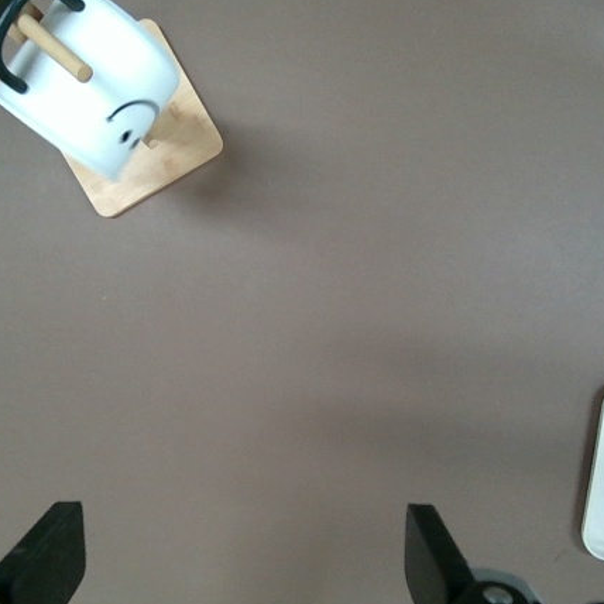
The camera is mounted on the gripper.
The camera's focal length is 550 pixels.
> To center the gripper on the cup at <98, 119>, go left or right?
Left.
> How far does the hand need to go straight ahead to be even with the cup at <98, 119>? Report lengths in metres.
0.186 m.
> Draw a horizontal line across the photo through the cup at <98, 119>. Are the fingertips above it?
No.
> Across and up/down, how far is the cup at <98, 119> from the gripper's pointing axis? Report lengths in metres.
Left 0.102 m and up 0.174 m.
